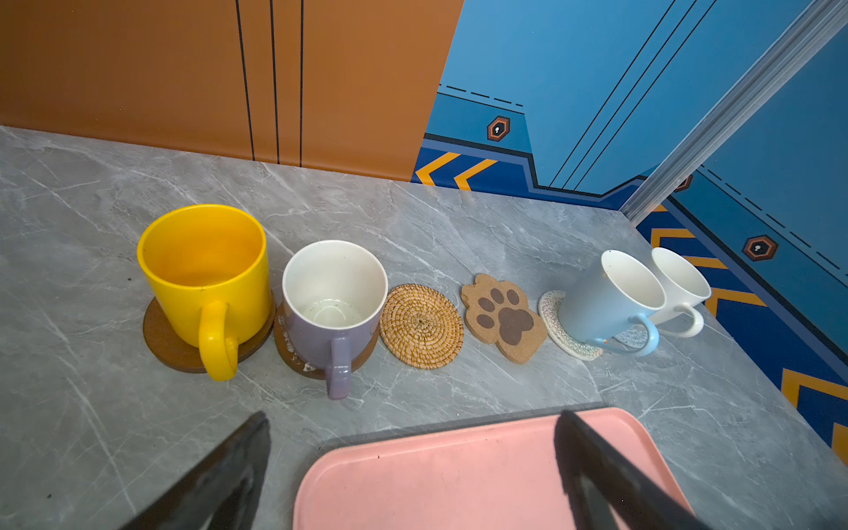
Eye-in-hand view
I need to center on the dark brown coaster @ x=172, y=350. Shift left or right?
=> Left, judging by the image.
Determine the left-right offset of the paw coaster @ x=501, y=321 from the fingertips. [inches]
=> Roughly 5 inches to the right.
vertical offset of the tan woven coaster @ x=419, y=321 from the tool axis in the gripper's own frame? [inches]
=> The up/down move of the end effector in its own frame that lines it up with the tan woven coaster @ x=419, y=321 is 5 inches down.
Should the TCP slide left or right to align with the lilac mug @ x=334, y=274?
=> Looks like left.
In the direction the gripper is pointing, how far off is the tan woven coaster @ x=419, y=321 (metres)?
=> 0.23 metres.
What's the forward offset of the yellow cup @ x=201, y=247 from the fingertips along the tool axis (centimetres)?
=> Approx. 18 centimetres.
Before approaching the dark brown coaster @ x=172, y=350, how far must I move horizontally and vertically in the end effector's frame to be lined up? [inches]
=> You'd move 8 inches to the left and 4 inches down.
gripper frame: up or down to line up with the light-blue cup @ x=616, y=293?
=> In the tool frame, pointing straight at the light-blue cup @ x=616, y=293 requires the gripper to move down.
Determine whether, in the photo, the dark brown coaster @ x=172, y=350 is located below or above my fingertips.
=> In the photo, the dark brown coaster @ x=172, y=350 is above the fingertips.
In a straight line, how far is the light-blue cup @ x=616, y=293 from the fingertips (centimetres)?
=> I'd put it at 33 centimetres.
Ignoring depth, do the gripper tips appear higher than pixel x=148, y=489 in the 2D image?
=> Yes.
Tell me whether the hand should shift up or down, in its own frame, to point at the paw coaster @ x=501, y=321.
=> To aim directly at the paw coaster @ x=501, y=321, the end effector must shift, in its own frame, down.
